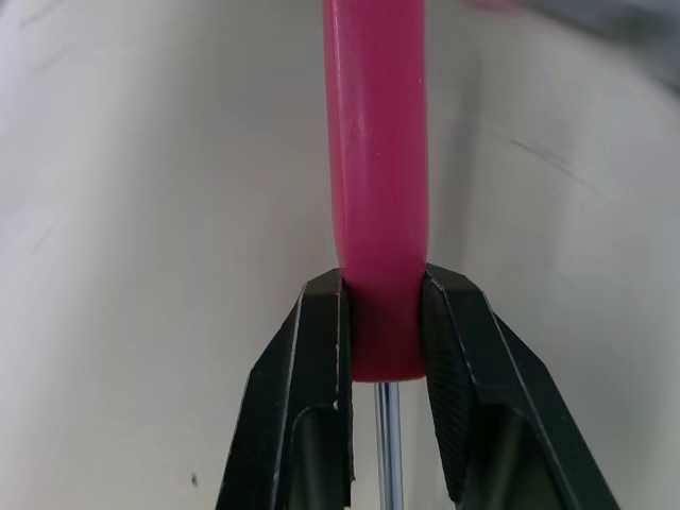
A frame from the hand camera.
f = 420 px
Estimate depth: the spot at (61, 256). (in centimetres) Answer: Somewhere near 10.9 cm.
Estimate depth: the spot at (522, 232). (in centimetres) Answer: Somewhere near 12.7 cm.
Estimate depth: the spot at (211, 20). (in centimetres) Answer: Somewhere near 11.4 cm.
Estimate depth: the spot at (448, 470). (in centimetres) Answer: Somewhere near 6.9 cm.
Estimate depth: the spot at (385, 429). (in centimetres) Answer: Somewhere near 8.9 cm.
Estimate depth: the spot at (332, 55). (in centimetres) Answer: Somewhere near 8.2 cm.
